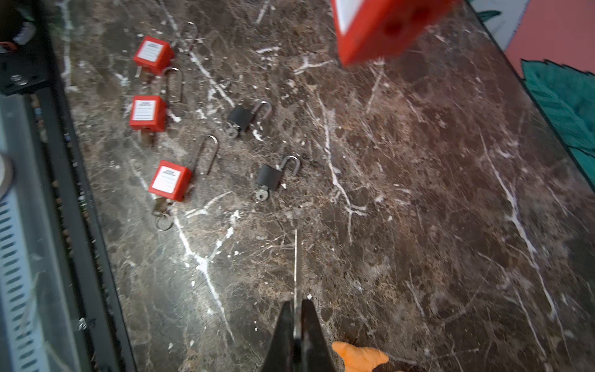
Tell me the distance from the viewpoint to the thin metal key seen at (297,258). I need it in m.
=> 0.277 metres
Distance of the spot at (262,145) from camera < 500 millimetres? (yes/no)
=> Yes
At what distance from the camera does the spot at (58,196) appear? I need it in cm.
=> 29.7 centimetres
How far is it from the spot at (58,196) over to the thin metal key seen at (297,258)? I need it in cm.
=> 34.9 centimetres
